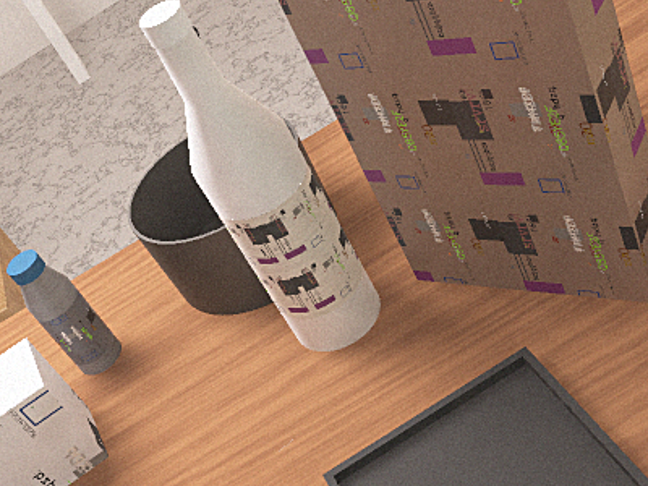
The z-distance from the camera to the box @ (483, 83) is 61.3 cm.
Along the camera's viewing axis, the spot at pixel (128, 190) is 286.7 cm out.
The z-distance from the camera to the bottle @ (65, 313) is 84.1 cm.
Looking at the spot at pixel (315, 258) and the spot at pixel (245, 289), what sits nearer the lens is the spot at pixel (315, 258).
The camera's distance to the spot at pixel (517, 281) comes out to 74.5 cm.
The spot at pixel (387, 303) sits 80.0 cm from the camera.
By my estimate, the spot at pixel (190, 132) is 67.6 cm from the camera.
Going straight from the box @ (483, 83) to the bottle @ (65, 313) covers 42.6 cm.
